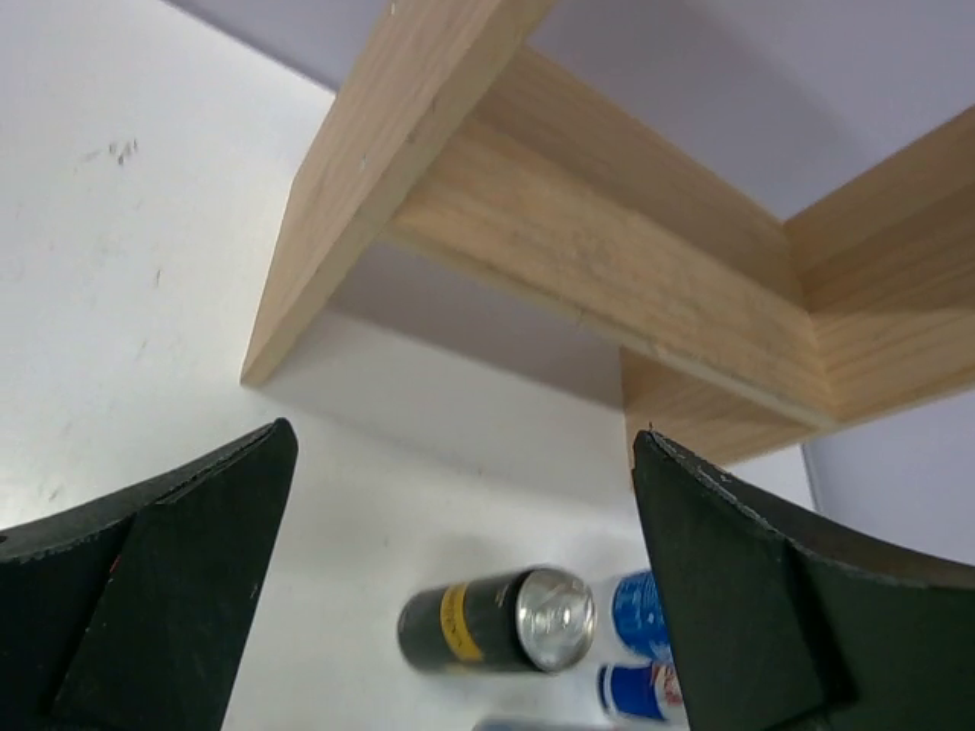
### Would the dark can at (526, 620) remain out ahead of the end effector after it moves 0.03 m forward?
nope

### Left or right of the gripper: the dark can at (526, 620)?
right

### From the tips of the fingers, how far is it to the slim can at (634, 693)?
0.405 m

